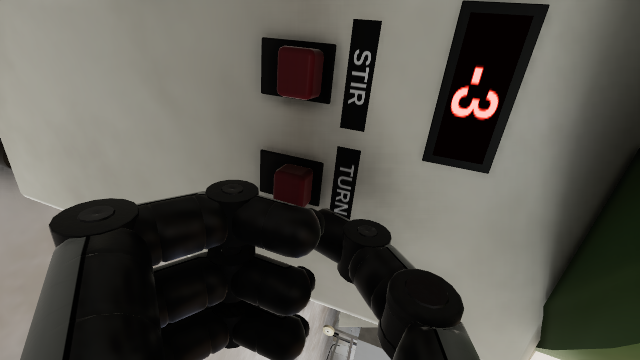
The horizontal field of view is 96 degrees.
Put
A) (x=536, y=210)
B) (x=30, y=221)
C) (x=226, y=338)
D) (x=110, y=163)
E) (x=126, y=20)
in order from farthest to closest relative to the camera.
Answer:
(x=30, y=221) → (x=110, y=163) → (x=126, y=20) → (x=536, y=210) → (x=226, y=338)

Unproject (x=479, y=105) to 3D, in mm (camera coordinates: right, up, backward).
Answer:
(69, 32, -125)

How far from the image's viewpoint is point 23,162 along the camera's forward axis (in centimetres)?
26.7

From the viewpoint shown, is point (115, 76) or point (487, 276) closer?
point (487, 276)

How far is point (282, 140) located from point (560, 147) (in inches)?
5.14

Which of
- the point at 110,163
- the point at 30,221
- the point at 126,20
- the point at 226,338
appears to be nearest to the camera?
the point at 226,338

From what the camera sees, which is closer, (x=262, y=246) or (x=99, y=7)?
(x=262, y=246)

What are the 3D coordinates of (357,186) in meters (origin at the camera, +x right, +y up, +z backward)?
(0.021, -0.004, -0.160)

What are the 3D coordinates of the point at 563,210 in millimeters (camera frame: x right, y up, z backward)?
(109, -14, -129)

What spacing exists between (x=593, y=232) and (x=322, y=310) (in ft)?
8.434

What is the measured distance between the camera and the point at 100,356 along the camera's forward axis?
3.9 centimetres

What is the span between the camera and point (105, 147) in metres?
0.220

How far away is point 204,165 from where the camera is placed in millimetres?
192

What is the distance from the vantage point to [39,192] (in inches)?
10.86

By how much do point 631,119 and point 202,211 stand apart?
158 mm

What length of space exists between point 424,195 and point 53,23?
0.262m

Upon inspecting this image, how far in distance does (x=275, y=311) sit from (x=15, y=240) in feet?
1.384

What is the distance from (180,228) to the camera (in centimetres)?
7.6

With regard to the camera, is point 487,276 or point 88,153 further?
point 88,153

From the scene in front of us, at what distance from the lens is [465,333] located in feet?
0.251

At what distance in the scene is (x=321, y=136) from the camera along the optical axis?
15.6 cm

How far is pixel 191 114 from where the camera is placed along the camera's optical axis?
0.181m

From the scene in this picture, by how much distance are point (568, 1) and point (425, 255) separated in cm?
12.5
